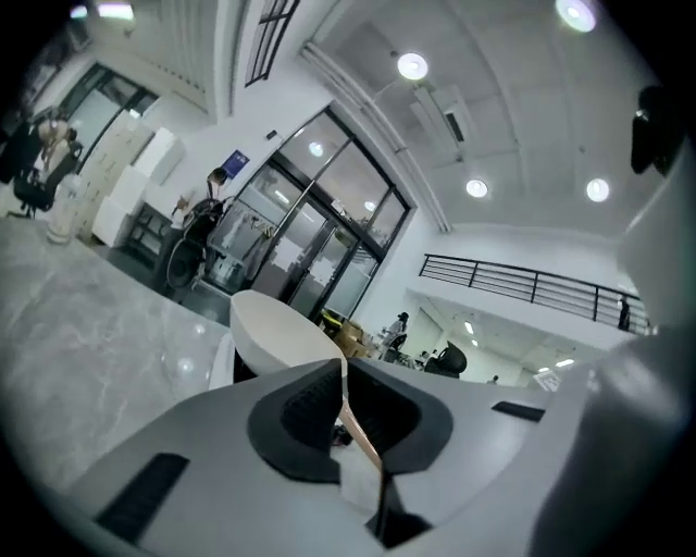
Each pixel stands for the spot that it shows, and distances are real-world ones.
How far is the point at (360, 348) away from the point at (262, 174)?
3.58 m
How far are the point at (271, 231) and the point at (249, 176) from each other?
0.92 m
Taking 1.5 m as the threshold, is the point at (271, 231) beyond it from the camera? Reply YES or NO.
YES
